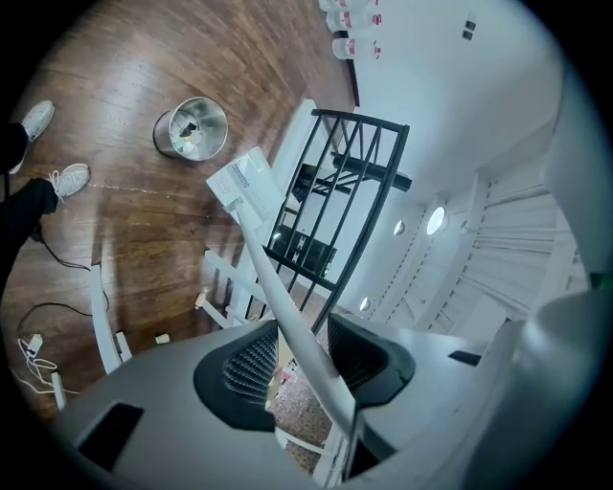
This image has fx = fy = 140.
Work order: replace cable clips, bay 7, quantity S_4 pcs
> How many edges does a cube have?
Twelve edges
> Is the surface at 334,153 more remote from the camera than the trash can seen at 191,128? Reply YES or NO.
YES
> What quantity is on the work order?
The quantity is S_4 pcs.
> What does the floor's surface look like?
It has a brown wood-plank look.
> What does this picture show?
A fisheye view past a gripper shows a room with a wooden floor, a metal trash can, a black metal railing-like frame and a person's feet in pale shoes.
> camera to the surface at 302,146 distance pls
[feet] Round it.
about 4 ft
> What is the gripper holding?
It appears to have a long white bar between its black ridged fingers.
